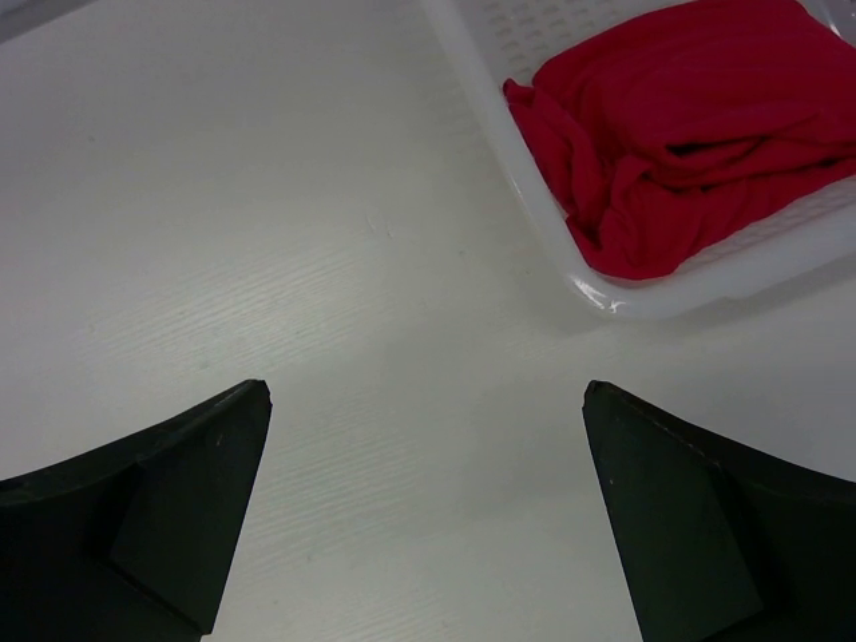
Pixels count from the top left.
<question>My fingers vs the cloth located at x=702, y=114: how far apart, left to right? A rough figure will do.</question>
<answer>127 mm to the right</answer>
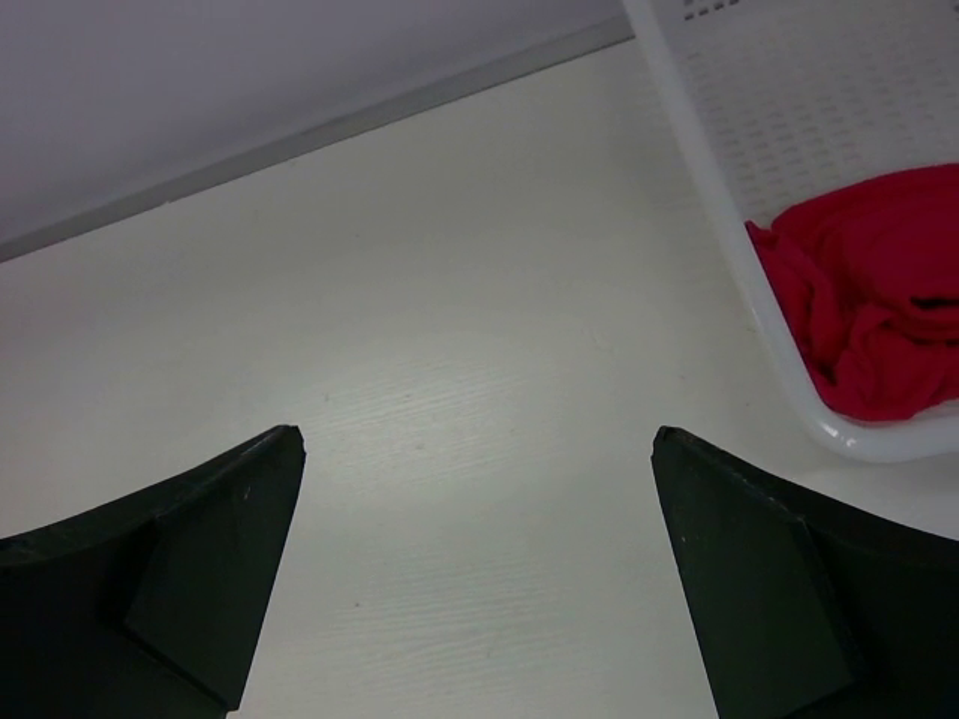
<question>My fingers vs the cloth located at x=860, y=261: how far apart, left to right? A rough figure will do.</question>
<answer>200 mm to the right</answer>
